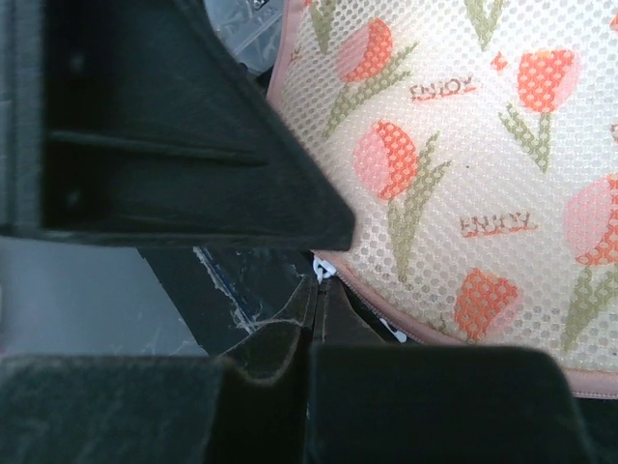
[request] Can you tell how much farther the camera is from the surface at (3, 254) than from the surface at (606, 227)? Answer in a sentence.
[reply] The distance from the camera to the surface at (3, 254) exceeds that to the surface at (606, 227) by 0.537 metres.
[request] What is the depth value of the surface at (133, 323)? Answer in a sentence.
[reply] From the viewpoint of this photo, the surface at (133, 323) is 0.387 metres away.
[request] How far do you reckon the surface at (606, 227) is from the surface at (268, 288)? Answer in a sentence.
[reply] The Euclidean distance from the surface at (606, 227) to the surface at (268, 288) measures 0.204 metres.
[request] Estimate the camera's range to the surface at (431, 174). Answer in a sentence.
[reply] The photo places the surface at (431, 174) at a depth of 0.132 metres.
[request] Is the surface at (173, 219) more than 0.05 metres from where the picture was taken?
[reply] Yes.
